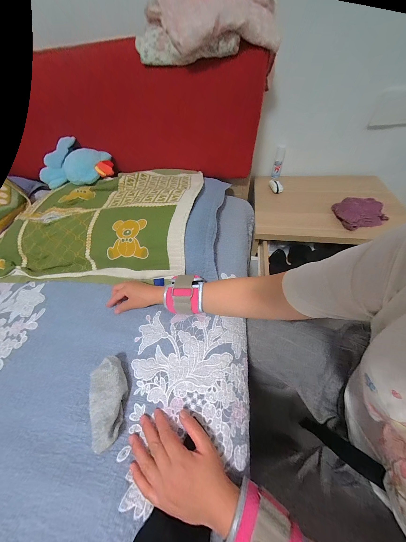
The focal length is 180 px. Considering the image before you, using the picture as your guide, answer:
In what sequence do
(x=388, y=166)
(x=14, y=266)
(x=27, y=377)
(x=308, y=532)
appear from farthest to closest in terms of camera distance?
1. (x=388, y=166)
2. (x=14, y=266)
3. (x=27, y=377)
4. (x=308, y=532)

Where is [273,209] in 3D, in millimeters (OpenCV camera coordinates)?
(262, -225, 648)

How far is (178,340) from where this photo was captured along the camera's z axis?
368mm

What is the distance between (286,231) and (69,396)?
0.68 meters

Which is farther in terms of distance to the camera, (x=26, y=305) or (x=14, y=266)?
(x=14, y=266)

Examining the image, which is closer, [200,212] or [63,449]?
[63,449]

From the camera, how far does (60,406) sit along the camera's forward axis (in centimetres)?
31.6

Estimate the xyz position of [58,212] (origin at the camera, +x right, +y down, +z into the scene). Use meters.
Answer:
(-0.416, -0.168, 0.504)

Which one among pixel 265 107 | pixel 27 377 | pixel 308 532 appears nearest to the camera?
pixel 308 532

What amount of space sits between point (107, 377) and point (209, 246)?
339 millimetres

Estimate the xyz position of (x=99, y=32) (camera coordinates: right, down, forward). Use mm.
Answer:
(-298, -690, 508)

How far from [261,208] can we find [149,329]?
0.56 meters

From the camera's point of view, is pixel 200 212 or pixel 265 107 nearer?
pixel 200 212

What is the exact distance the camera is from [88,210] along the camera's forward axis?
0.50 metres

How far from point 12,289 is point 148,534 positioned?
593 millimetres

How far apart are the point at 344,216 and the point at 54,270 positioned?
89.0 cm

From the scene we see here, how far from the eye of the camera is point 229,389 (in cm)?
32.1

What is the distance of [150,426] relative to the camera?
28.5cm

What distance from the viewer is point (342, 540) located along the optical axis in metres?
0.26

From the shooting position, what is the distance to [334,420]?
401 millimetres

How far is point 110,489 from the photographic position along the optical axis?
24.9 centimetres

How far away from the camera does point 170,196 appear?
0.49 metres

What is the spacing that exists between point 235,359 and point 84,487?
289 mm
